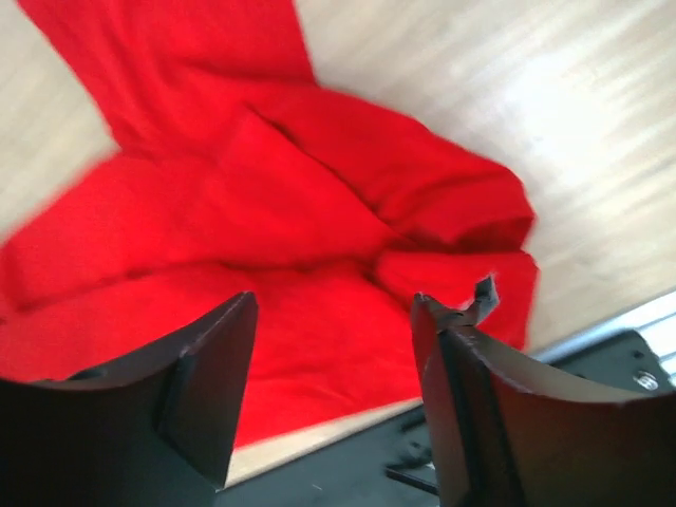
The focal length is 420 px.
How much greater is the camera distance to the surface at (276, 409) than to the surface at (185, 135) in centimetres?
7.8 centimeters

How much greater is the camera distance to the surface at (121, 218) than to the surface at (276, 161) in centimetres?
4.2 centimeters

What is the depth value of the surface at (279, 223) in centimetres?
29.3 centimeters

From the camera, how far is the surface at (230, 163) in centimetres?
27.9 centimeters

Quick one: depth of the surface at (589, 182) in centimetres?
25.6 centimeters

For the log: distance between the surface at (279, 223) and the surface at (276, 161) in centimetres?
4.4 centimeters

